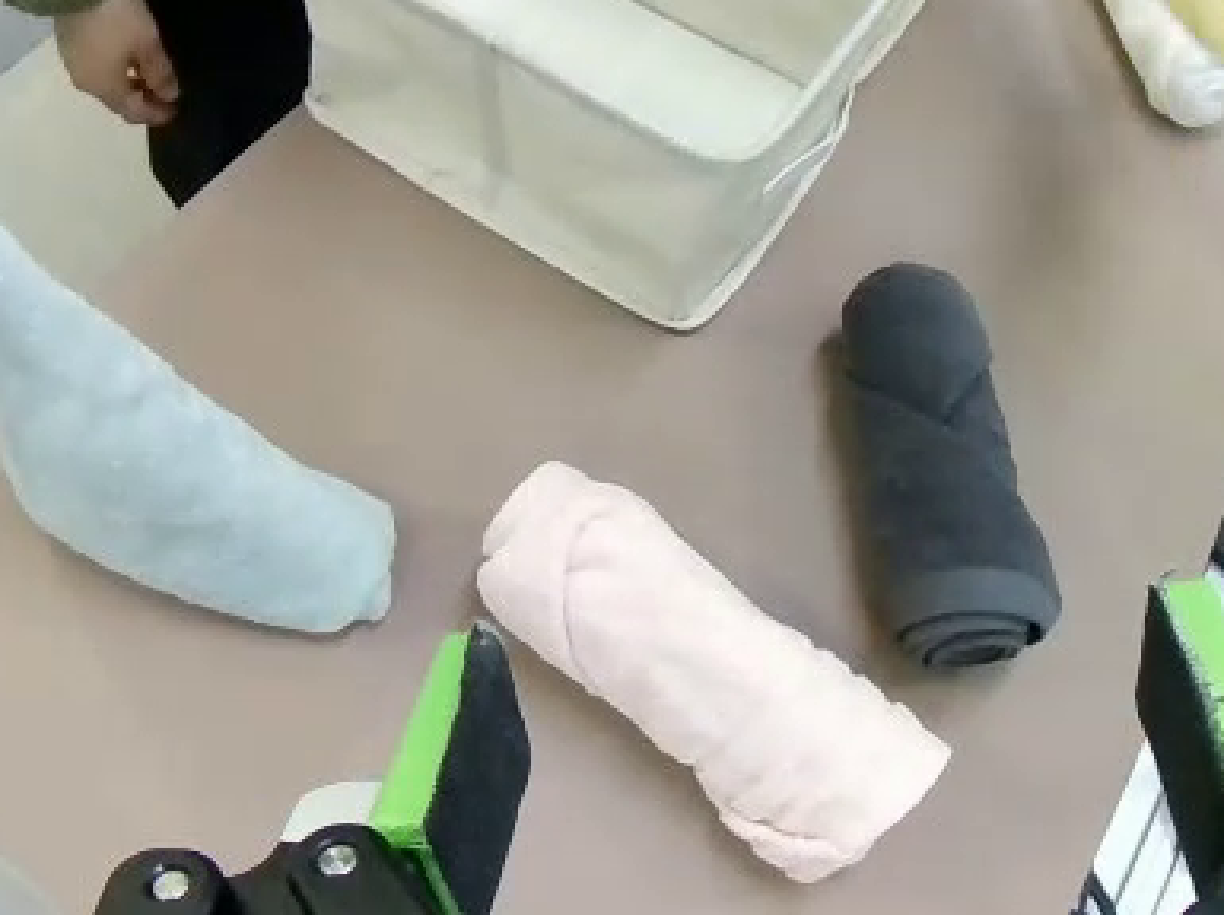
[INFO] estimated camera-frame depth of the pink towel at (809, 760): 44.0 cm
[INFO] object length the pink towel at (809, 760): 20.9 cm
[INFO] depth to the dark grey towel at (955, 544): 51.0 cm
